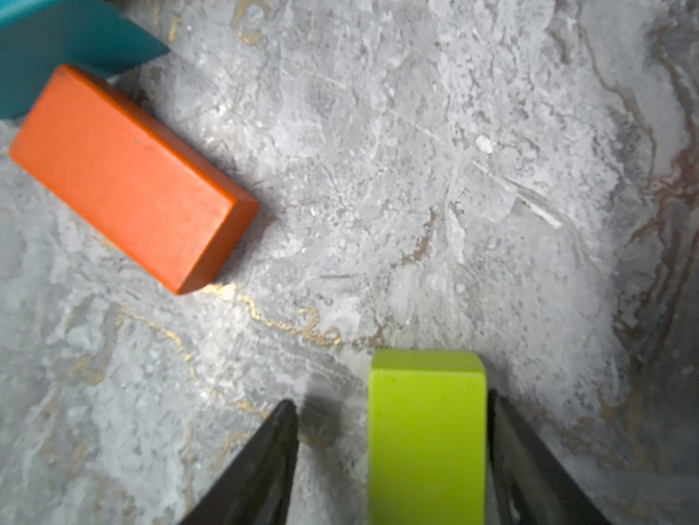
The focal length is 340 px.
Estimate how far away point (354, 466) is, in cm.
9.7
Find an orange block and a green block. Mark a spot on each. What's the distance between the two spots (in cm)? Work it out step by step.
Orange block: pixel (93, 148), depth: about 8.5 cm
Green block: pixel (427, 387), depth: about 8.0 cm
Offset across the image: about 10.0 cm
Depth offset = 8.5 - 8.0 = 0.5 cm
Distance = sqrt(offset across the image^2 + depth offset^2) = sqrt(10.0^2 + 0.5^2) = 10.0 cm
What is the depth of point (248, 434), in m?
0.098
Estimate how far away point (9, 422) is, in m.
0.101
